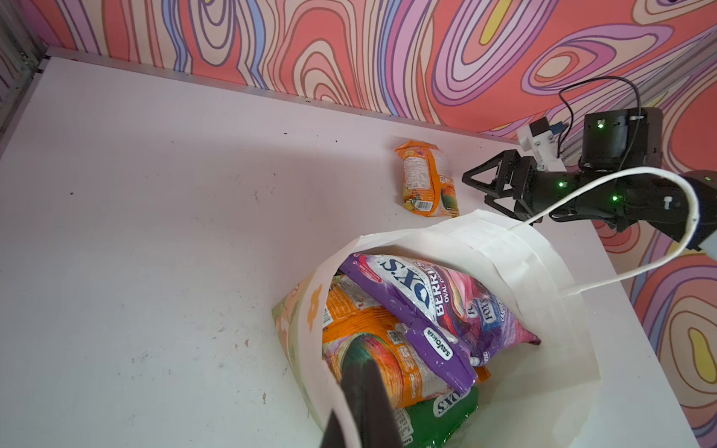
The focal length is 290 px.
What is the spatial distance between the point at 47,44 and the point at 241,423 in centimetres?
62.1

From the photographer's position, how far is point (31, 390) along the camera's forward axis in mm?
288

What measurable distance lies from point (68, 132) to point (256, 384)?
41.6 cm

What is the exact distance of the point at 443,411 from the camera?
24.9 cm

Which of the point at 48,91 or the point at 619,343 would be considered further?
the point at 619,343

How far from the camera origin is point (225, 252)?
401mm

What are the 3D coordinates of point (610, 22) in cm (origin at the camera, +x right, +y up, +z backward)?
(48.0, 36.0, -54.4)

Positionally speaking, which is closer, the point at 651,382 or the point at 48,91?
the point at 48,91

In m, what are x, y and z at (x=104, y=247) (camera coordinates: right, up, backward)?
(-0.317, -0.027, -0.356)

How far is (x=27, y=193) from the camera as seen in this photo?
351mm

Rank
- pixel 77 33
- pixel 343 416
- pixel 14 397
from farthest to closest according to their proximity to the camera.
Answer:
pixel 77 33 > pixel 14 397 > pixel 343 416

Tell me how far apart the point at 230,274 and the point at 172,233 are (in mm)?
94

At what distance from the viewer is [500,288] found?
0.280 meters

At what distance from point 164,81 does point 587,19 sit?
774 mm

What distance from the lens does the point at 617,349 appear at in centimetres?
57.7

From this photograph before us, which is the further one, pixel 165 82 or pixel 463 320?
pixel 165 82

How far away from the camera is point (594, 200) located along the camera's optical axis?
368 mm

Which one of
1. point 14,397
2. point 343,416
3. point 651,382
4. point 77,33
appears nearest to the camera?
point 343,416

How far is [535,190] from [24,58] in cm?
79.5

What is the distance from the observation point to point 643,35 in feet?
1.869

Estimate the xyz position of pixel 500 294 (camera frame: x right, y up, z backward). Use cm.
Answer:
(13.8, -6.4, -28.2)

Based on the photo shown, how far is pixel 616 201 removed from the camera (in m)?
0.349

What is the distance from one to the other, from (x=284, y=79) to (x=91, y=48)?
31.3 cm
